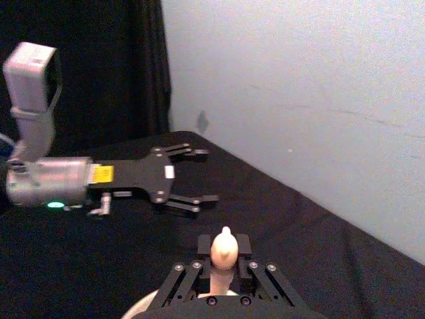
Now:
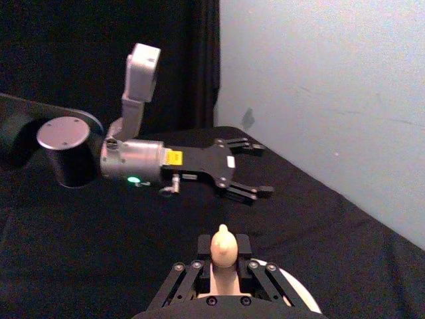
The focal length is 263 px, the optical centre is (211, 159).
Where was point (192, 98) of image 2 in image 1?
[144, 104]
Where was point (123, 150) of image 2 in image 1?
[36, 172]
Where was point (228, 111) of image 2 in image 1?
[182, 114]
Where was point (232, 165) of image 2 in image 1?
[171, 176]
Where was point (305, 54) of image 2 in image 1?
[249, 50]
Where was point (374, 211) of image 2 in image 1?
[331, 205]
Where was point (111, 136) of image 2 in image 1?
[15, 157]
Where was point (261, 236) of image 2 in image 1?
hidden
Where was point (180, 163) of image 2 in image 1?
[110, 179]
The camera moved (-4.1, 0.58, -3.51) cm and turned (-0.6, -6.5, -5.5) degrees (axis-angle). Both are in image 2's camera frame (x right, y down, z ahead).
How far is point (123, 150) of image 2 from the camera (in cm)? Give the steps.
Same point in image 1: (36, 172)
Lens distortion: small
Without the rotation = (36, 172) rotated by (0.6, 6.5, 5.5) degrees = (76, 154)
Shift in x = 76 - 123 = -47 px
Pixels from centre = 76 - 211 = -135 px
Depth = (focal length * move right - pixels from centre * move ahead) / shift = (263 * (-4.1) - (-135) * (-3.51)) / (-47) = (-1078.3 - 473.85) / (-47) = -1552.15 / (-47) = 33.0 cm
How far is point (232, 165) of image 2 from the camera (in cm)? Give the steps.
Same point in image 1: (171, 176)
Lens distortion: small
Without the rotation = (171, 176) rotated by (0.6, 6.5, 5.5) degrees = (200, 171)
Shift in x = 200 - 232 = -32 px
Pixels from centre = 200 - 211 = -11 px
Depth = (focal length * move right - pixels from centre * move ahead) / shift = (263 * (-4.1) - (-11) * (-3.51)) / (-32) = (-1078.3 - 38.61) / (-32) = -1116.91 / (-32) = 34.9 cm
